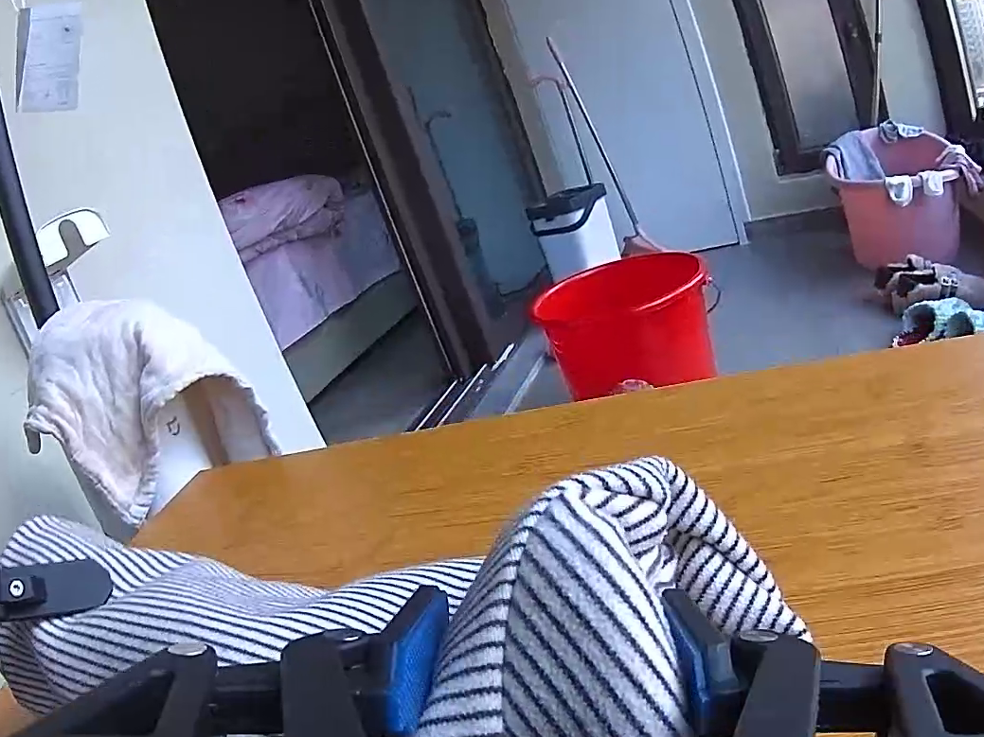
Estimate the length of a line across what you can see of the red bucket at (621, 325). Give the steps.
Real span ≈ 29.2 cm
Edges: (547, 338), (707, 311)
Span in pixels = sqrt((707 - 547)^2 + (338 - 311)^2) = 162 px
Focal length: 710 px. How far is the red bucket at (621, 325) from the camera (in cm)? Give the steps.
Distance from the camera = focal length * real span / span in pixels = 710 * 29.2 / 162 = 128.0 cm
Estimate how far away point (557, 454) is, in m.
0.374
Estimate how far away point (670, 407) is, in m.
0.380
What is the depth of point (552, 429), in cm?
40.1
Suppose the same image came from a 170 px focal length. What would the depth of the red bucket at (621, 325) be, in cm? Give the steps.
Distance from the camera = focal length * real span / span in pixels = 170 * 29.2 / 162 = 30.6 cm
